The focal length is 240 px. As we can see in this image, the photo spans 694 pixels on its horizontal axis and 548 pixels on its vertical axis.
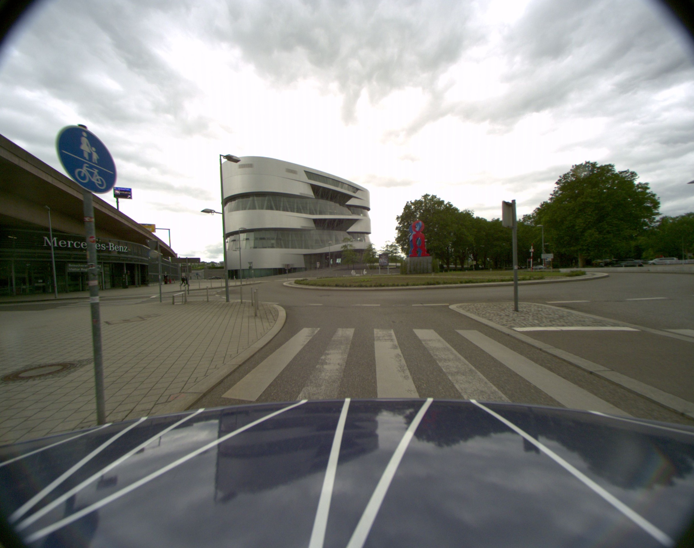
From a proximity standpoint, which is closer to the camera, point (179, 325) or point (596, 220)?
point (179, 325)

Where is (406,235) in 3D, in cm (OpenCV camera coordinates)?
(1657, -1170, 7001)

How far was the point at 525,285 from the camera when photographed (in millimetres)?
16175

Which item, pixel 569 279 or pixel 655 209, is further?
pixel 655 209

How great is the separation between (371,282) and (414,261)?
12.2 m

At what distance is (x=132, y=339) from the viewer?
6.41m

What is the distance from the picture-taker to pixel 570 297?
1089 centimetres

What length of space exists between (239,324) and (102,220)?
43576mm

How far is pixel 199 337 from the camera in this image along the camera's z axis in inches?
259

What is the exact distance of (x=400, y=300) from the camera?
12846mm

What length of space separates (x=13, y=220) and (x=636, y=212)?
288ft

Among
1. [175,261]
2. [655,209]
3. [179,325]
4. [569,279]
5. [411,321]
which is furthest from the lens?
[655,209]

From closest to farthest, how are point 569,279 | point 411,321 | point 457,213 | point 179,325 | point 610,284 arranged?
point 411,321, point 179,325, point 610,284, point 569,279, point 457,213

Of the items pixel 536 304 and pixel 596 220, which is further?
pixel 596 220

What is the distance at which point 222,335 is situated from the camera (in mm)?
6795

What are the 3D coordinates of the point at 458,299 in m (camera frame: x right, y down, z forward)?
(5.37, 1.09, 11.90)

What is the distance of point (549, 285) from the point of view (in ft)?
52.2

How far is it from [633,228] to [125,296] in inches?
3112

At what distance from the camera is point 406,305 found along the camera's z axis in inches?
439

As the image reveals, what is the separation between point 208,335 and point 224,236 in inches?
323

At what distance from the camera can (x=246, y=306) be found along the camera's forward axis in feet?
40.8

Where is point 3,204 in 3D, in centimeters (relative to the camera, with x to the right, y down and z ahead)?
(-3105, -647, 2195)

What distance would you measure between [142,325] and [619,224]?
68183 millimetres
